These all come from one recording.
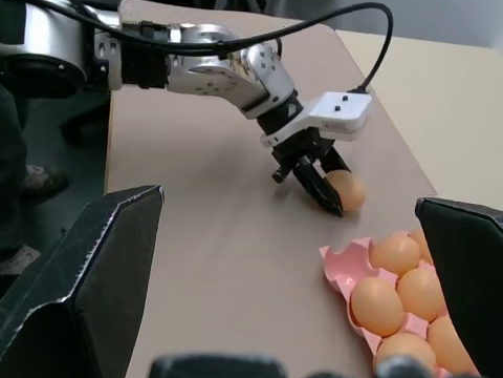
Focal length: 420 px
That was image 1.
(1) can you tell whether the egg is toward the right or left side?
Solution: right
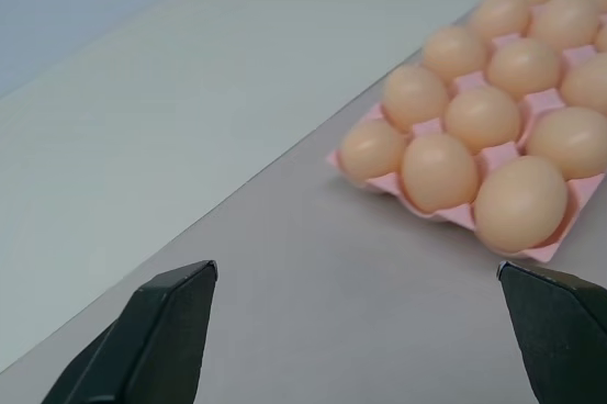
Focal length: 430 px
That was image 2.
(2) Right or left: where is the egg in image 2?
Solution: right
